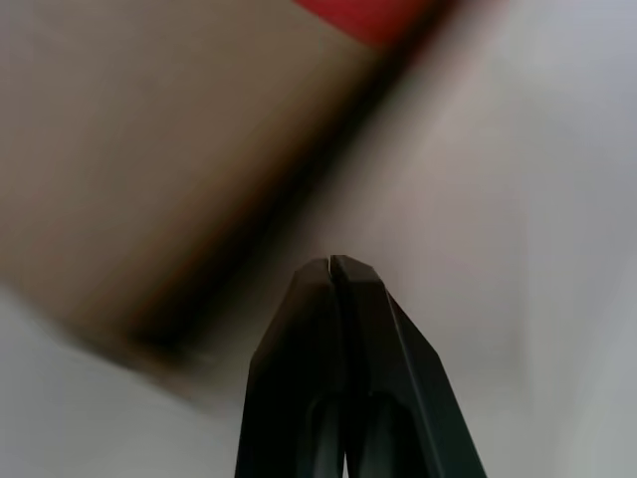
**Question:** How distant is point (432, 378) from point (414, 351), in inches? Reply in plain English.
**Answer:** approx 0.2in

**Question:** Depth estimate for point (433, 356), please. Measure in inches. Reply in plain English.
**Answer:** 2.7in or so.

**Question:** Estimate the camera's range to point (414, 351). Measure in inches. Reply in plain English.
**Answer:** The depth is 2.6in.

